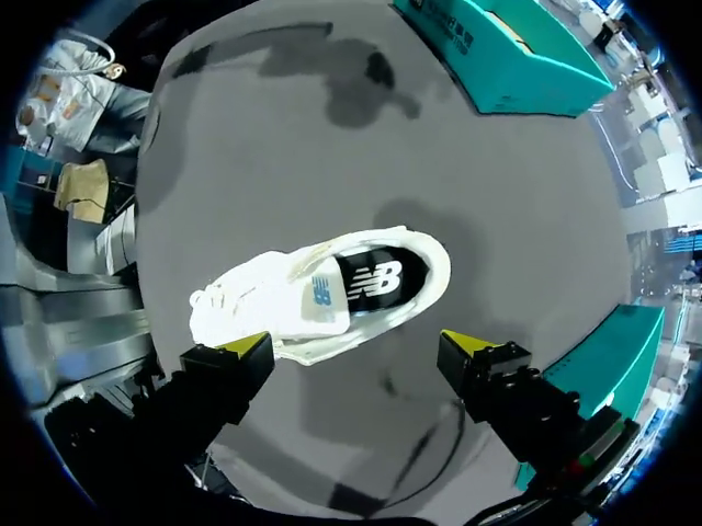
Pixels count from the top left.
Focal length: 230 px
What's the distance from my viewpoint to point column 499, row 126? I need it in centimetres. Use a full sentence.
From where the picture was taken, point column 499, row 126 is about 26.3 cm away.
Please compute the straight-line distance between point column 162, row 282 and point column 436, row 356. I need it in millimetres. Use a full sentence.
Measured point to point, point column 162, row 282 and point column 436, row 356 are 411 mm apart.
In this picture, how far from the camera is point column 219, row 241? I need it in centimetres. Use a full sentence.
Point column 219, row 241 is at a depth of 27.1 cm.
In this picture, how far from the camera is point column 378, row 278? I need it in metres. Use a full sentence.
The distance between the lens and point column 378, row 278 is 0.222 m.
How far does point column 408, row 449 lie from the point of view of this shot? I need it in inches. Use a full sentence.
The camera is separated from point column 408, row 449 by 9.7 in.
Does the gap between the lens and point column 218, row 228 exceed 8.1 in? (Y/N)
Y
